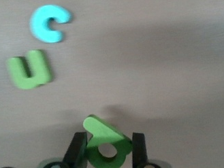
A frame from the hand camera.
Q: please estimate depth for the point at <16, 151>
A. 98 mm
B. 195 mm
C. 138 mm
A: B
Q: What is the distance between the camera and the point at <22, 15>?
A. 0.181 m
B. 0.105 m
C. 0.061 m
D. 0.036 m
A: A
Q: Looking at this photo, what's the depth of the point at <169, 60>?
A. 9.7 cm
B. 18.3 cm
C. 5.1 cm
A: B
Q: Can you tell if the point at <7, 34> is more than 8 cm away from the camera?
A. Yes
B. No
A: A
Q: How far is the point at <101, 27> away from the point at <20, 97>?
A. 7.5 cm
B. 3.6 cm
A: A
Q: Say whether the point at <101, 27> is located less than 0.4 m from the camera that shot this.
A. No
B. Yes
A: B
